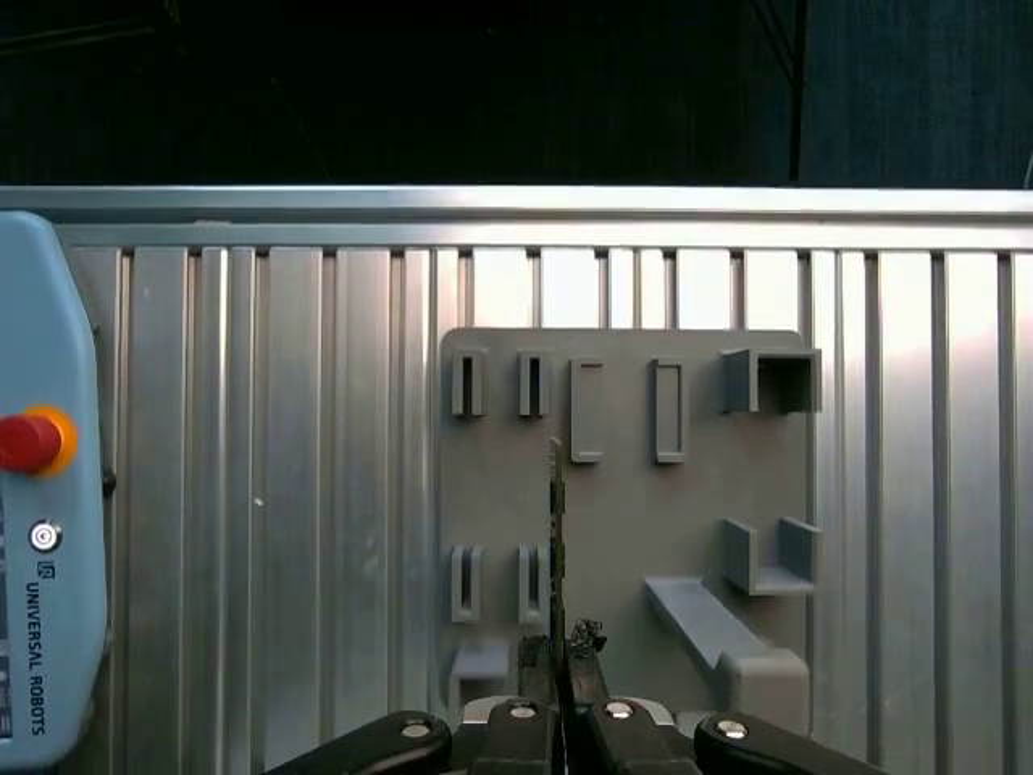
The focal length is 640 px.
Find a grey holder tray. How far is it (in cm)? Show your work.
Location: (680, 423)
Edges: (440, 528), (816, 531)
Size in pixels = √((816 - 440)² + (531 - 528)²) = 376 px
Physical size ≈ 20.1 cm
Distance = focal length · physical size / size in pixels = 640 · 20.1 / 376 = 34.2 cm
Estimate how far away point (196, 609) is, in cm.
36.7
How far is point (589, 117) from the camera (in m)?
1.19
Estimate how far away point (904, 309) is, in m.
0.37
